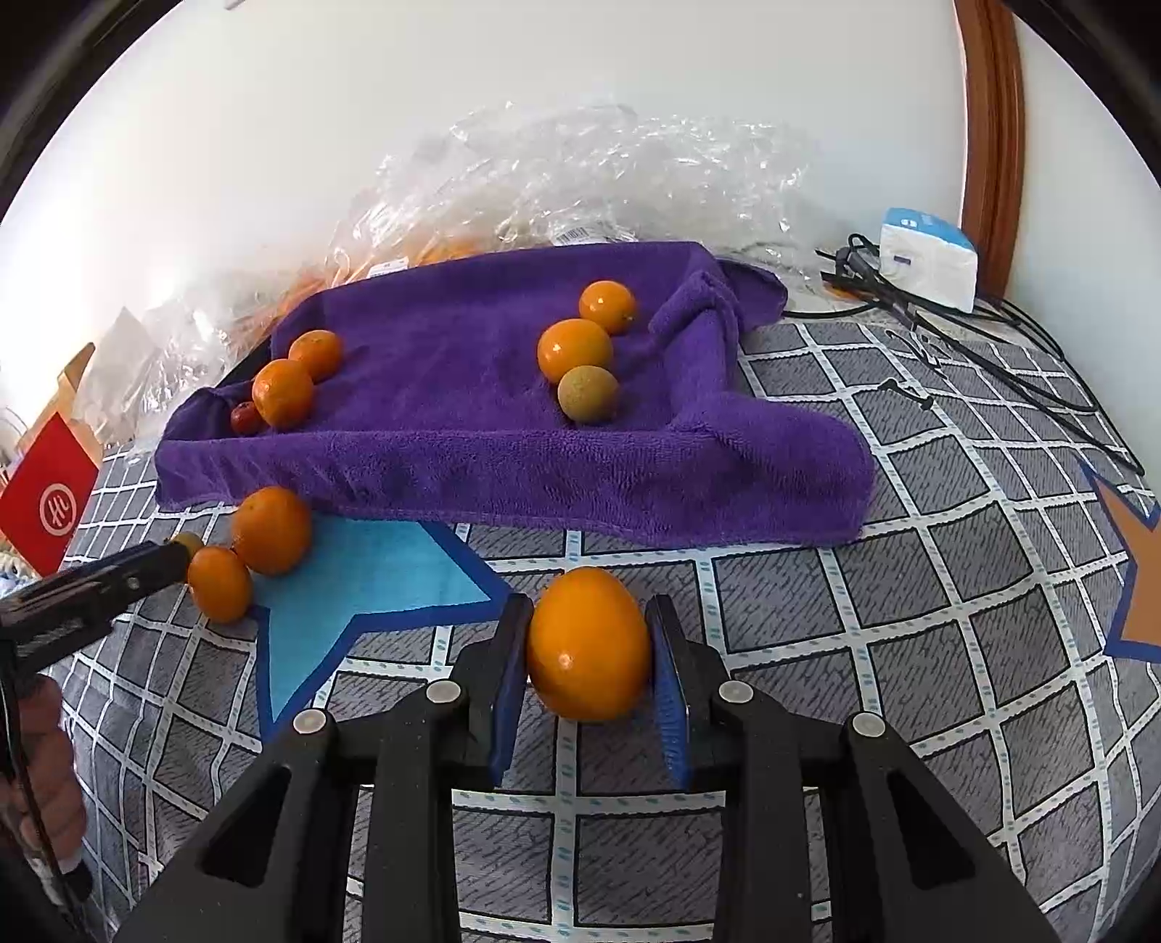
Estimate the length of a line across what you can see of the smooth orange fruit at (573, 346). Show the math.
Physical size: about 3.4 cm
Edges: (537, 358), (609, 336)
Size in pixels = sqrt((609 - 537)^2 + (358 - 336)^2) = 75 px
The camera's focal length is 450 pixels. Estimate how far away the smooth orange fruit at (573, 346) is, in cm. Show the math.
Depth = focal length * physical size / size in pixels = 450 * 3.4 / 75 = 20.4 cm
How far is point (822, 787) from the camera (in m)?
0.061
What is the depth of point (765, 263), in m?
0.297
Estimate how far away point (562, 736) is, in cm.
10.8
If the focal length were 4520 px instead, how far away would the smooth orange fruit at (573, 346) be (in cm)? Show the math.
Depth = focal length * physical size / size in pixels = 4520 * 3.4 / 75 = 204.9 cm
